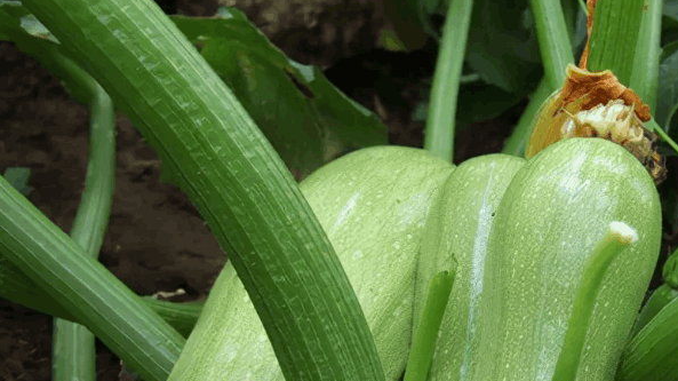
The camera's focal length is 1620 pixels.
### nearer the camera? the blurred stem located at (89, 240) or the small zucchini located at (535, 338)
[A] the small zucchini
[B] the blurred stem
A

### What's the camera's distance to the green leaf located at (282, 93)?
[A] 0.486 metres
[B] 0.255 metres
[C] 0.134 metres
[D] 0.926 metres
D

